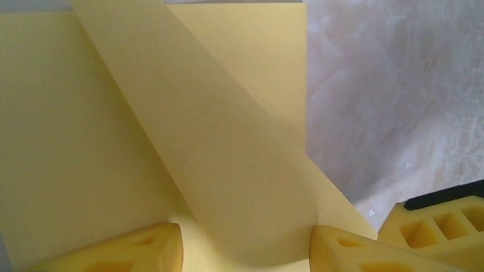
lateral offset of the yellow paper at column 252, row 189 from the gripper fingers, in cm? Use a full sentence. Measured sideways from the fingers, the position of the yellow paper at column 252, row 189 is 0.2 cm right.
